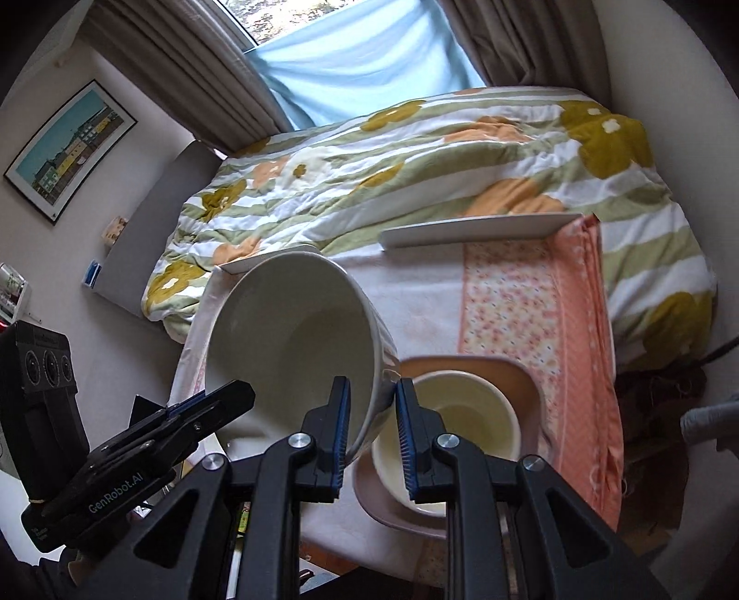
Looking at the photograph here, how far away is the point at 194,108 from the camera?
3.645ft

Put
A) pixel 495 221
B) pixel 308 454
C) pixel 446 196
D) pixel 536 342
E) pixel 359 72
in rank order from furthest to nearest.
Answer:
pixel 359 72 > pixel 446 196 > pixel 495 221 > pixel 536 342 > pixel 308 454

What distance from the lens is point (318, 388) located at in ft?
0.500

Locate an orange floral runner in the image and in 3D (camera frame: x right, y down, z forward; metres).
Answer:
[530, 313], at (0.165, -0.001, 0.260)

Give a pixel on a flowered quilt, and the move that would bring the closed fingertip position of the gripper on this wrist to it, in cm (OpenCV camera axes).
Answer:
(415, 156), offset (11.0, -42.7, 49.3)

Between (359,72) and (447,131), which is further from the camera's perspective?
(359,72)

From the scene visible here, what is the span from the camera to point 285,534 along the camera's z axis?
0.136ft

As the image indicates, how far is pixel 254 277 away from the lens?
138mm

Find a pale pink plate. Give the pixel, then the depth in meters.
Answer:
(522, 387), 0.190 meters

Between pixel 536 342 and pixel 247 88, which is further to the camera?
pixel 247 88

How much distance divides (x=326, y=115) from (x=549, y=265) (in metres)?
1.555

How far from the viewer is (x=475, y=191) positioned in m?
0.607

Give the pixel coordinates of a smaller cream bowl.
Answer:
(467, 420)

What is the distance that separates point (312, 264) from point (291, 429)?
0.092m

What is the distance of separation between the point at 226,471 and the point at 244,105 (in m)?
1.749

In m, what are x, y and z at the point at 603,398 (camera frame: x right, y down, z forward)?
(0.190, 0.069, 0.166)

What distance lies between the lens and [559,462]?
7.26 inches

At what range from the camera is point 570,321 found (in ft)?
0.771

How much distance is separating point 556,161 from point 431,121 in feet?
1.555

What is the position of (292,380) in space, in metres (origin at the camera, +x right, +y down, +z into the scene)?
(-0.045, 0.038, 0.156)

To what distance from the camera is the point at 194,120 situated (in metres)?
1.189
